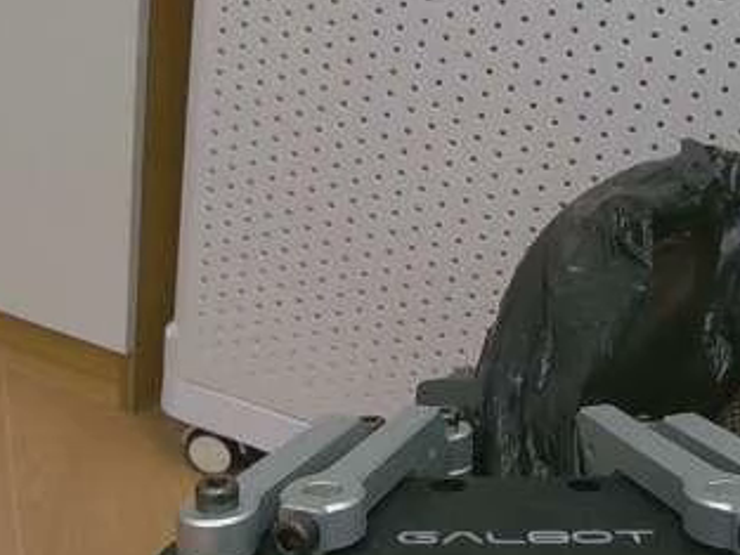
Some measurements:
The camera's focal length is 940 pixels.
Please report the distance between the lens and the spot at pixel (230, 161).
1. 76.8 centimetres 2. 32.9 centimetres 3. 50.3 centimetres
1
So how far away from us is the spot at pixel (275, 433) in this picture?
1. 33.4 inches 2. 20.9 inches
1
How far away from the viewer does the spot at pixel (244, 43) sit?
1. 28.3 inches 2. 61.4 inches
1
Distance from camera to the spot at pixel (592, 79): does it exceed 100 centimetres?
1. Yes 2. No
2
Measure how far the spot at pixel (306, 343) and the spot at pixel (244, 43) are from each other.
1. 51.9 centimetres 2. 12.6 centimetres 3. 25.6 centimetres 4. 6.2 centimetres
3
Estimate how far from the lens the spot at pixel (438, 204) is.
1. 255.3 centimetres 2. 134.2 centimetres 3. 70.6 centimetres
3
